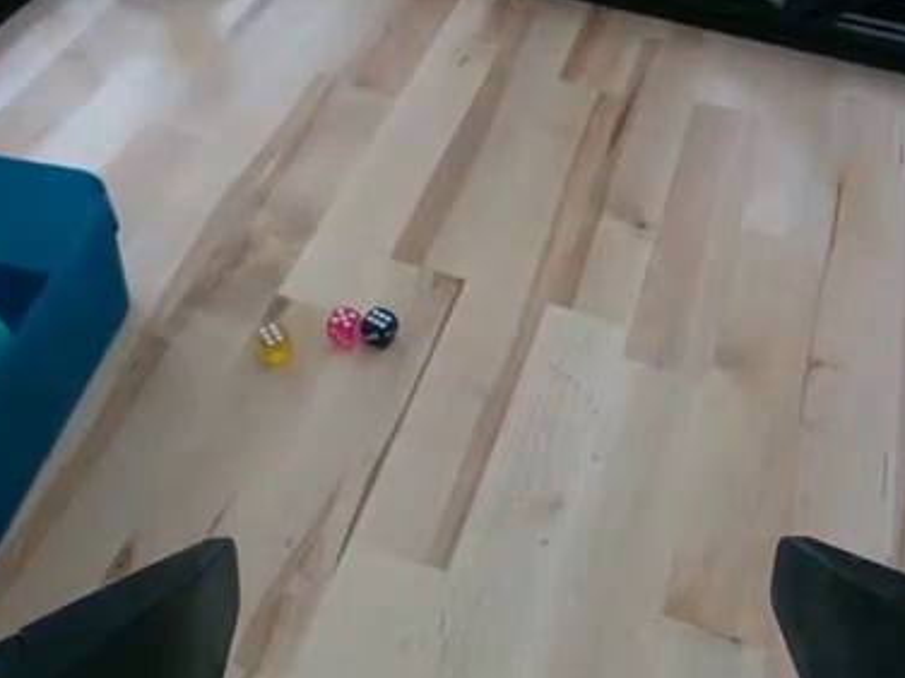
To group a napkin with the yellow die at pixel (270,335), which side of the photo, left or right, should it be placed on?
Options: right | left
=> left
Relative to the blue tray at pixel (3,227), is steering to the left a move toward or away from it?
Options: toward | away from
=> toward
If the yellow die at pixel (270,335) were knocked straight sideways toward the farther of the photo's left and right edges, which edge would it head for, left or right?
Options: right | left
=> right
